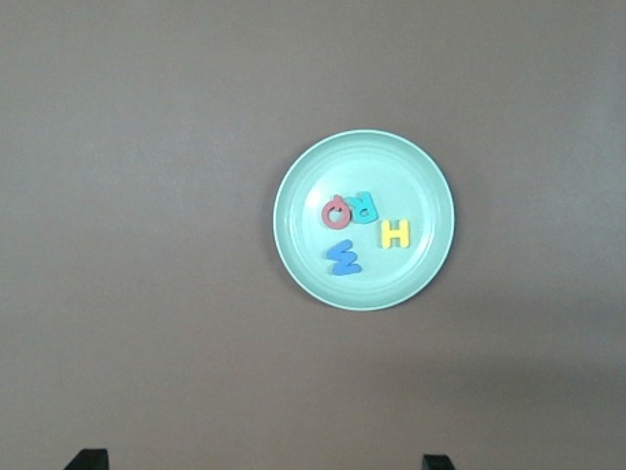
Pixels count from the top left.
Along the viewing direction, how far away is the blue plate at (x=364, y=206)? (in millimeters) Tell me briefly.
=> Looking through the camera, the blue plate at (x=364, y=206) is about 605 mm away.
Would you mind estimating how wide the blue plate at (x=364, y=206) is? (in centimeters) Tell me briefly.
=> The blue plate at (x=364, y=206) is approximately 19.9 cm in width.
